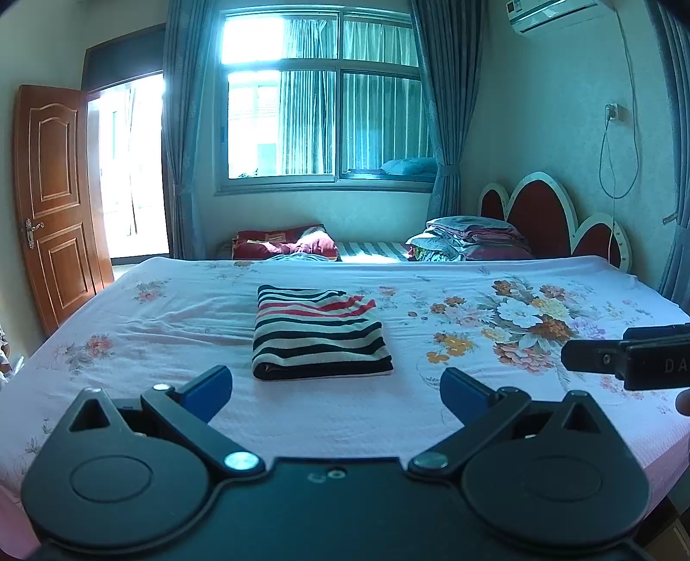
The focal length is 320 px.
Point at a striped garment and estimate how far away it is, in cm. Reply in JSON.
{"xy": [321, 335], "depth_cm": 52.1}
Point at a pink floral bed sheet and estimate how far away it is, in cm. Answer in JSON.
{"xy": [173, 328], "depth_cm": 57.6}
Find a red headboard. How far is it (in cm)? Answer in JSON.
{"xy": [544, 216], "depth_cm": 160.5}
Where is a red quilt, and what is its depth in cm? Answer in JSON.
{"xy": [285, 244], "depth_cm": 198.3}
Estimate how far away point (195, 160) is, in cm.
191.4
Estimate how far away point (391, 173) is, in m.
2.43
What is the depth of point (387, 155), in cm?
232.1
